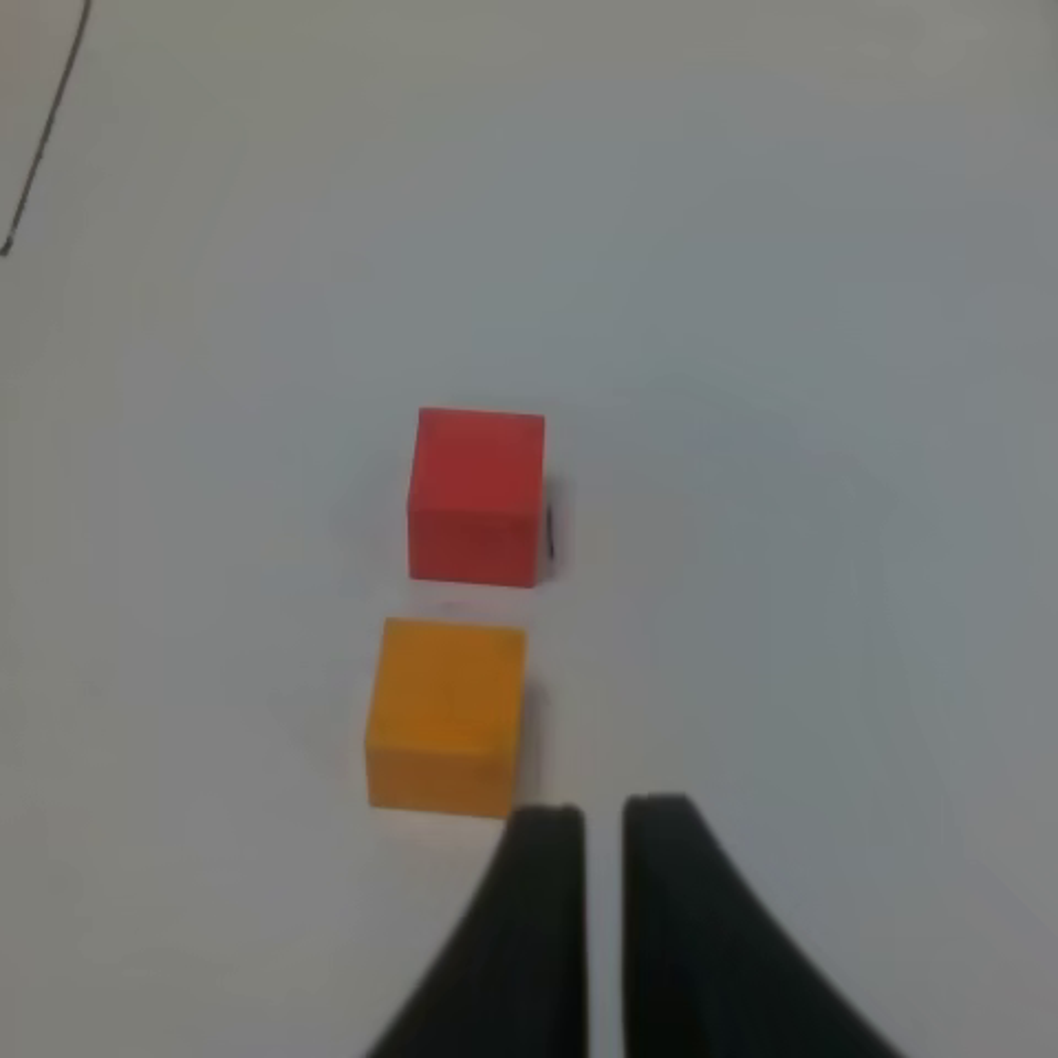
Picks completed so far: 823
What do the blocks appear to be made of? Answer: Painted wood or plastic
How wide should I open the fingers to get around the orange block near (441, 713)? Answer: 4.0 centimetres
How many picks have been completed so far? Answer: 823 picks
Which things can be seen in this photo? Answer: A red block, a yellow-orange block, two dark gripper fingers and a pale surface with a few dark marks.
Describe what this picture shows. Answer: Two colored blocks sit one in front of the other on a pale surface, with the dark fingers of a gripper reaching in from the bottom edge.
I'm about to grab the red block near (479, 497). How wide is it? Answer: 4.1 centimetres
